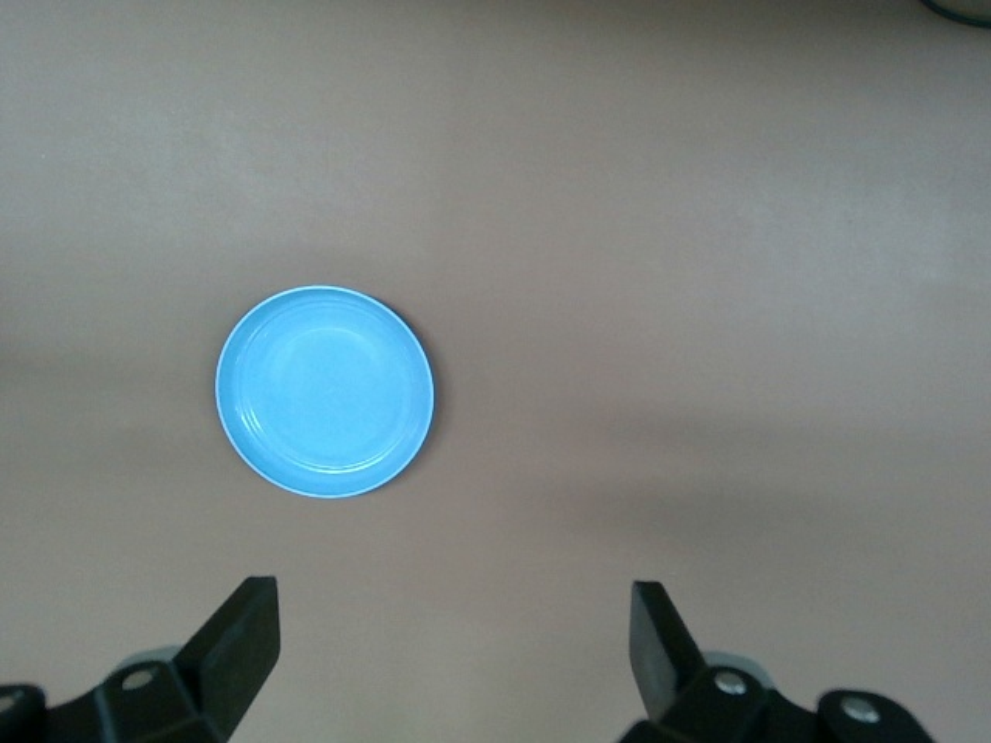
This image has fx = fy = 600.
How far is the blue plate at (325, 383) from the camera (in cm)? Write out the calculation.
Physical size: about 20.0 cm
Edge pixels: (216, 392), (432, 392)
Size in pixels = 432 - 216 = 216 px
Distance from the camera = focal length * physical size / size in pixels = 600 * 20.0 / 216 = 55.6 cm
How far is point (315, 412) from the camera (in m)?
0.57
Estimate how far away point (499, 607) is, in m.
0.61
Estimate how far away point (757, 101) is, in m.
0.54
